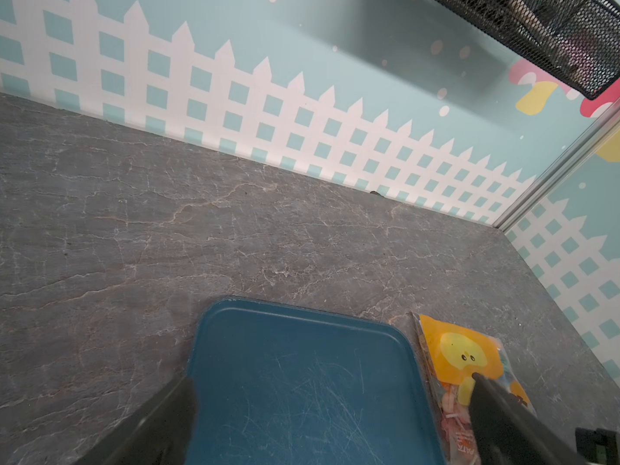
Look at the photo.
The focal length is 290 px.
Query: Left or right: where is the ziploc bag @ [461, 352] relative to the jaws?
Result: right
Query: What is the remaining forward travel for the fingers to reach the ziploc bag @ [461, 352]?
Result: around 23.3 cm
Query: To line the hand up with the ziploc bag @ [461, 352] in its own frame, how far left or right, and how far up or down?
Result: right 18.5 cm / down 24.2 cm
